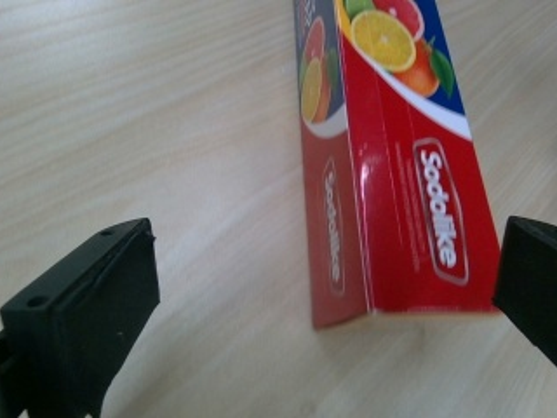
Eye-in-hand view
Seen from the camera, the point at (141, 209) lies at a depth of 153 mm.
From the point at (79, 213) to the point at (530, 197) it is 229 mm.
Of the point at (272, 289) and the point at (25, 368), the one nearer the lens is the point at (25, 368).
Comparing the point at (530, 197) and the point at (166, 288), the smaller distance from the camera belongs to the point at (166, 288).
